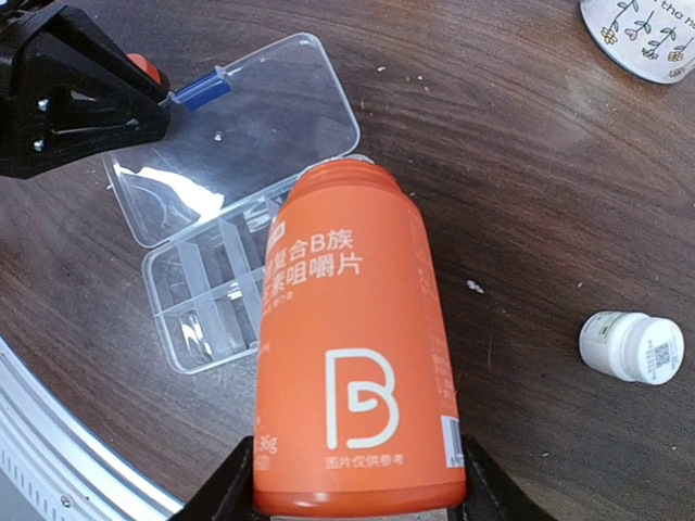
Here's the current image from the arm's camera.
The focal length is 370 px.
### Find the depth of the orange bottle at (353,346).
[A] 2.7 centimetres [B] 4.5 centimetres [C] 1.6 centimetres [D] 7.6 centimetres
D

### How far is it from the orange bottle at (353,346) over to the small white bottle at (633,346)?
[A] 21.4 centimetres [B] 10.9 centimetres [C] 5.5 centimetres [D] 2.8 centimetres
B

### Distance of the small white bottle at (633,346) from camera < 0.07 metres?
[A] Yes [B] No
B

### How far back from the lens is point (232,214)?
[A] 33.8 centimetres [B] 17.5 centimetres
B

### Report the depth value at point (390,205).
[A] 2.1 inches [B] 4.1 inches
B

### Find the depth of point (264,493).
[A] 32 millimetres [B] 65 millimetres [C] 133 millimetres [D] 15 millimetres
B

